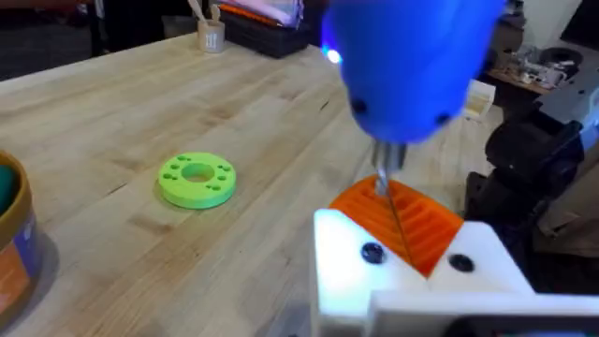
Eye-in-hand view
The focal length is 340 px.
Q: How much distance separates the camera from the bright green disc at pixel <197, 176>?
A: Approx. 0.429 metres
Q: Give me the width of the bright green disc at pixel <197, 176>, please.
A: Approx. 0.087 metres
